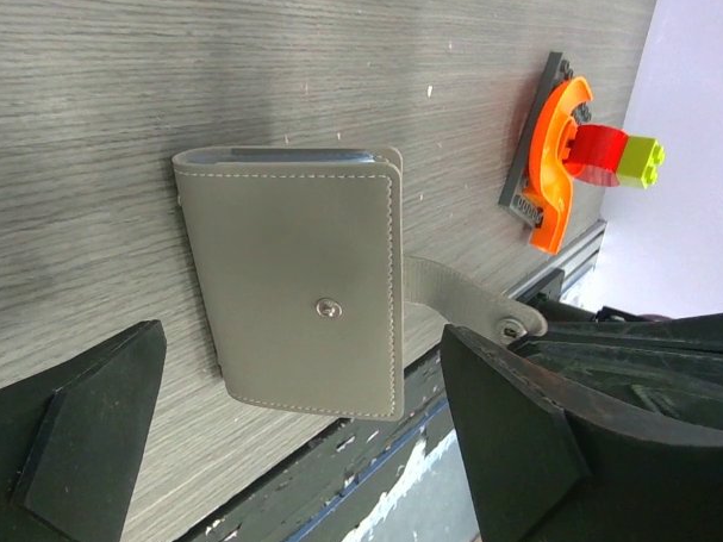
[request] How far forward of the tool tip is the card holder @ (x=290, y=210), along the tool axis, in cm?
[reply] 4 centimeters in the pointing direction.
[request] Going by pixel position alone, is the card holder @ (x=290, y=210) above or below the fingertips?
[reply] In the image, the card holder @ (x=290, y=210) is above the fingertips.
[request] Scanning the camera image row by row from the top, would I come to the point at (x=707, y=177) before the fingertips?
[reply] Yes.
